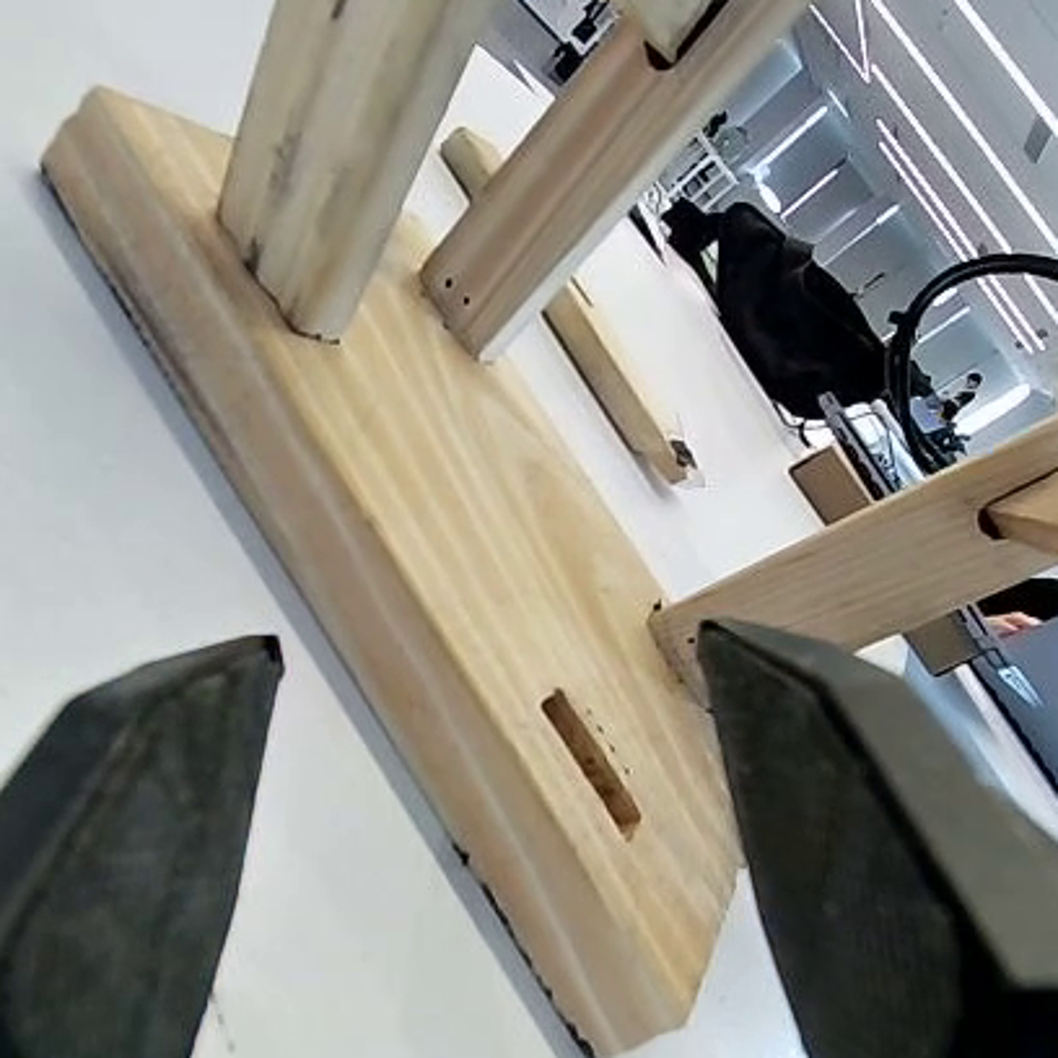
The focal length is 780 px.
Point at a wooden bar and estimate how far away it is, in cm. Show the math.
Position in the image: (369, 40)
Edge pixels: (255, 76), (425, 153)
Span in the image = √((425 - 255)² + (153 - 76)²) = 187 px
Physical span ≈ 4.1 cm
Depth = focal length · physical span / span in the image = 780 · 4.1 / 187 = 17.1 cm
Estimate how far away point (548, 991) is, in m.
0.17
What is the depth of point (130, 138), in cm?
18.3
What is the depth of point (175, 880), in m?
0.07
